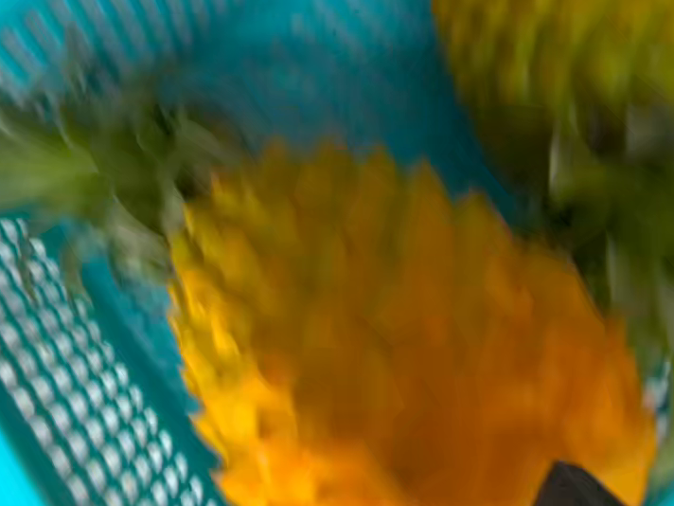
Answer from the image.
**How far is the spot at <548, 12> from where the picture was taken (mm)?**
236

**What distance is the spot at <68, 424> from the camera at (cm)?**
21.0

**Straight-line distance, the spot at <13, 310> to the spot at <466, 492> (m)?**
0.156

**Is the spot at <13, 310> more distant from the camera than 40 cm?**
No

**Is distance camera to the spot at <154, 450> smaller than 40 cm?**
Yes

